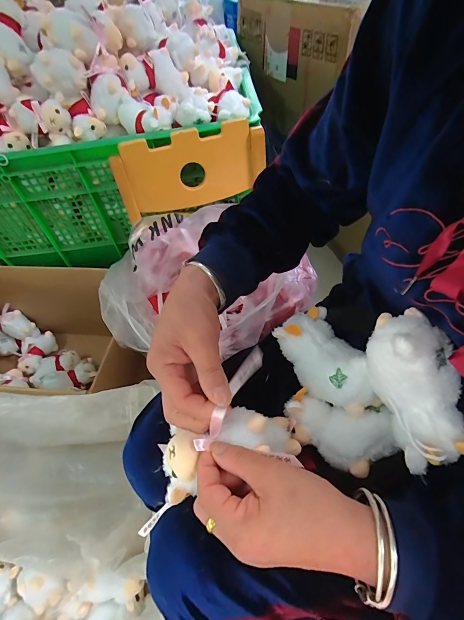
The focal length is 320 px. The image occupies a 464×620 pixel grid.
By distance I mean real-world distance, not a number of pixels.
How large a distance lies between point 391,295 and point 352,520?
19.1 centimetres

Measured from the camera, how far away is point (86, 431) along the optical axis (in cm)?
58.1

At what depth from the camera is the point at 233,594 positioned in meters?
0.253

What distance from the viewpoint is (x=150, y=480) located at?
12.65 inches

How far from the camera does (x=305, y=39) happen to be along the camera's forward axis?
76.0 centimetres

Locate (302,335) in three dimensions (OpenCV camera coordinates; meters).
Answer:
(0.076, 0.027, 0.345)

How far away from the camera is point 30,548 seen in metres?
0.548

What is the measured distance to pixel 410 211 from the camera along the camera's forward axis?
0.823 ft

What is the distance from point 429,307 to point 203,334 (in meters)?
0.184

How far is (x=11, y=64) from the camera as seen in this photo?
1.935 ft

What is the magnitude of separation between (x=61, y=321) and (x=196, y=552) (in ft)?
2.741

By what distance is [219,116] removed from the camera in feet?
1.979

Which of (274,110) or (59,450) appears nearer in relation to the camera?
(59,450)

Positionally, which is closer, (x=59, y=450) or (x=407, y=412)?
(x=407, y=412)

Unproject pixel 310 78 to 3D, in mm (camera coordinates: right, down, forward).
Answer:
(194, -574, 802)

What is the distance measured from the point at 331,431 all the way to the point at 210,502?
140 millimetres

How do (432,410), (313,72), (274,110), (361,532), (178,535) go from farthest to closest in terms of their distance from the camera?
(274,110)
(313,72)
(178,535)
(432,410)
(361,532)

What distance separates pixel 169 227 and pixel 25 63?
15.74 inches

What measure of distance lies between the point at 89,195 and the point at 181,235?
0.216 meters

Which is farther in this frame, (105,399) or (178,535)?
(105,399)

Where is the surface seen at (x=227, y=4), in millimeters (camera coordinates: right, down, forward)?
(-18, -1155, 1221)

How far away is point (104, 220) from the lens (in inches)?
28.75

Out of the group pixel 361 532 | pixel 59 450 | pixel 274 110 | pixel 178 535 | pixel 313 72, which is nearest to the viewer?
pixel 361 532
